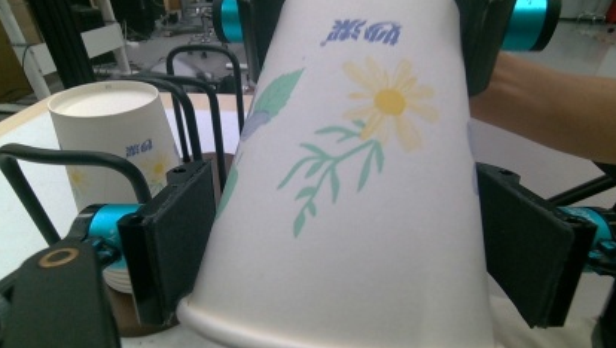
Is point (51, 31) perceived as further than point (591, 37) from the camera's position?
No

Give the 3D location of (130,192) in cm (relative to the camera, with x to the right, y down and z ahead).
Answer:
(-9.6, 1.0, 17.3)

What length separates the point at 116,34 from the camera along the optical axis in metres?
2.28

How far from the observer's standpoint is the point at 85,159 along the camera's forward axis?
0.14m

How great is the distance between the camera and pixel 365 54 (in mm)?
71

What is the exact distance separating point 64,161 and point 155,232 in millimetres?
103

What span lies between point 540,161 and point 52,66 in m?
2.68

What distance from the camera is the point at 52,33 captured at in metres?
1.05

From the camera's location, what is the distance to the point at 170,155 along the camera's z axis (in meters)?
0.19

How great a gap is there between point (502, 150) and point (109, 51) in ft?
8.59

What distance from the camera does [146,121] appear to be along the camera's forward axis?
0.564ft

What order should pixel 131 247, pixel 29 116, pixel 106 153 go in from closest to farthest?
pixel 131 247, pixel 106 153, pixel 29 116

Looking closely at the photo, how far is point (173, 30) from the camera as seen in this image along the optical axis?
3339 millimetres

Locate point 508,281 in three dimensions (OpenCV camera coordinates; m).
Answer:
(0.049, 0.026, 0.078)

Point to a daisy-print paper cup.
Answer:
[350,191]

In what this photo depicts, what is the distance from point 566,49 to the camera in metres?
3.33

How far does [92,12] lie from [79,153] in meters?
2.77
